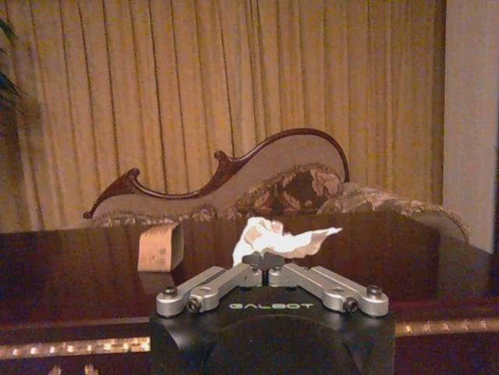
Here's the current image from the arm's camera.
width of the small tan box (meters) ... 0.072
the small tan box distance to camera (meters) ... 0.481
